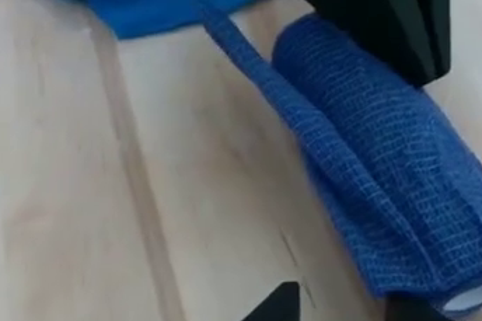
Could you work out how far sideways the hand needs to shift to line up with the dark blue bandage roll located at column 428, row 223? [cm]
From here, 1.8 cm right.
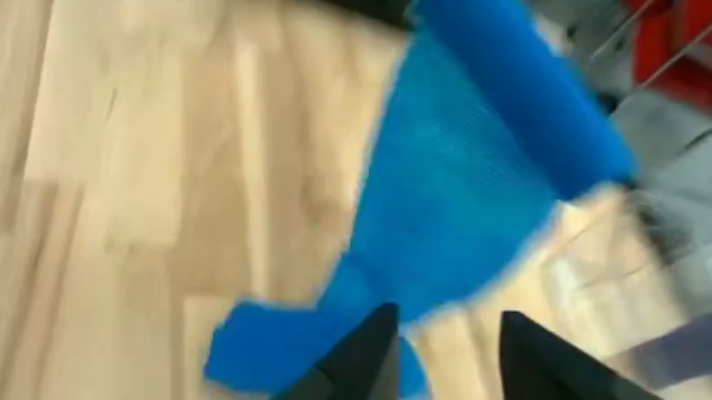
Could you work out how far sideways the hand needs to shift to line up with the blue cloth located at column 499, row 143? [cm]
From here, 1.5 cm right.
